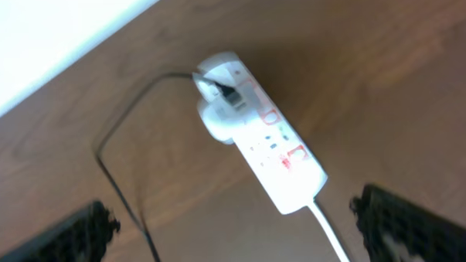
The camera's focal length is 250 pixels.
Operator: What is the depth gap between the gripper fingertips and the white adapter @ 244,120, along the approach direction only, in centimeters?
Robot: About 18.1 centimeters
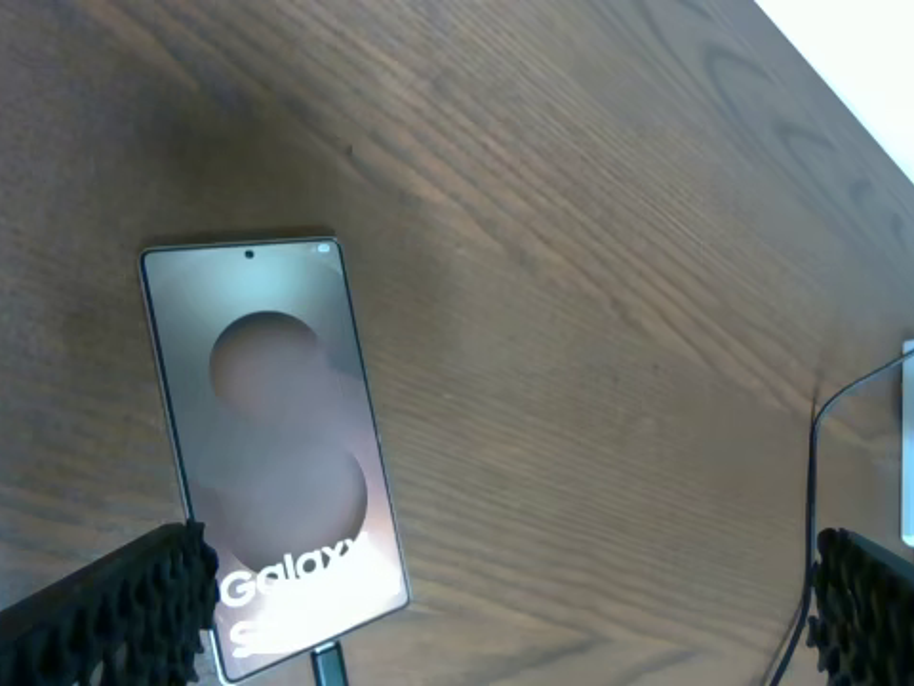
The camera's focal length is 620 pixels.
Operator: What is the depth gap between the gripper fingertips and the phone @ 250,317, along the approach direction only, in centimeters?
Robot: About 14.9 centimeters
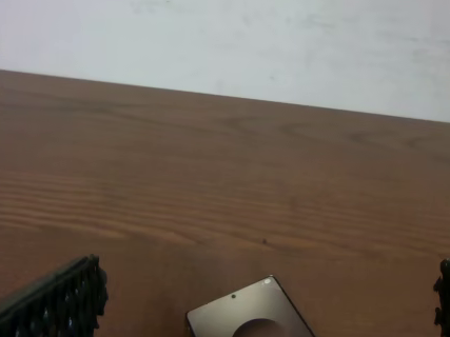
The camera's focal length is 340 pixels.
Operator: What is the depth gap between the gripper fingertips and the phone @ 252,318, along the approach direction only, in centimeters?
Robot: About 9.9 centimeters
